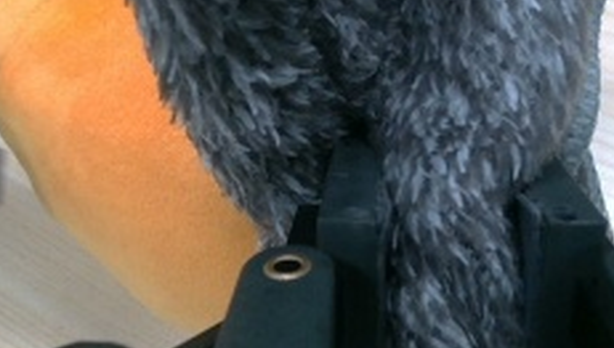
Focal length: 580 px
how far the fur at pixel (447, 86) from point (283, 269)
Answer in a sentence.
Taking depth into account, the fur at pixel (447, 86) and point (283, 269) are 33 millimeters apart.
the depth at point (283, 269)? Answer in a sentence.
Measured from the camera, point (283, 269) is 73 millimeters away.
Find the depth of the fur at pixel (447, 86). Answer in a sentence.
As far as I can tell, the fur at pixel (447, 86) is 77 millimeters from the camera.
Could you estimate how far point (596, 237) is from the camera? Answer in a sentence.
Point (596, 237) sits 69 millimeters from the camera.
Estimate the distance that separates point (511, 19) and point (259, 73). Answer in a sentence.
The distance from point (511, 19) to point (259, 73) is 36 millimeters.
